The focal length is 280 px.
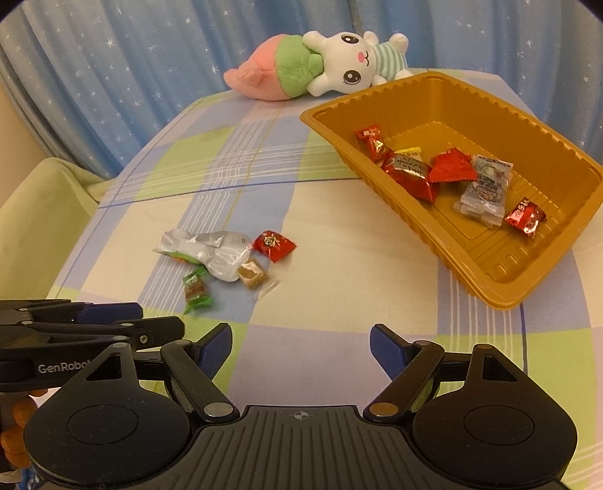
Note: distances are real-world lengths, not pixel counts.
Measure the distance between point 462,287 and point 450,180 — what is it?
0.102 m

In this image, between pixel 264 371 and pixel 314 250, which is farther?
pixel 314 250

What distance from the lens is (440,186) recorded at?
0.253m

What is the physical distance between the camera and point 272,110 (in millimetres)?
466

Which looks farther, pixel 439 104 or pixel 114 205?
pixel 114 205

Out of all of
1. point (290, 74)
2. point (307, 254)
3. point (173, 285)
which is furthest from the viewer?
point (290, 74)

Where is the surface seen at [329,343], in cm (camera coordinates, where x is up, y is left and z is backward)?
(-6.0, -2.1, -20.1)

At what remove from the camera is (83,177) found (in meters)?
1.003

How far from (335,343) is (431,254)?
109 mm

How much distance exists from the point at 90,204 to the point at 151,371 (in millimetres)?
1372

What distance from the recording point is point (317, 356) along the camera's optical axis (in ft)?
0.646

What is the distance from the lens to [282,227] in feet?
0.925

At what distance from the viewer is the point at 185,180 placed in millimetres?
396

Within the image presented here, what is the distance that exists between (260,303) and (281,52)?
0.419m

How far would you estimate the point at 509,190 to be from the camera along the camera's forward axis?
228mm

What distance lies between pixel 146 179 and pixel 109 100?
2.477 ft

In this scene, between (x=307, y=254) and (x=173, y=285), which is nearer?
(x=307, y=254)

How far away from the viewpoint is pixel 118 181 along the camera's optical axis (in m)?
0.492

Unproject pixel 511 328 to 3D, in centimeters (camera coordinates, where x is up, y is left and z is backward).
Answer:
(-5.0, -15.7, -16.3)

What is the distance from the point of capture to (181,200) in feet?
1.200

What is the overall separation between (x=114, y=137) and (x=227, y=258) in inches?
43.72

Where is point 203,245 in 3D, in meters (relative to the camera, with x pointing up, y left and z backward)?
(0.016, 0.095, -0.266)

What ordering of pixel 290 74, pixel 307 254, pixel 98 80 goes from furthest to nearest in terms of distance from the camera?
pixel 98 80, pixel 290 74, pixel 307 254
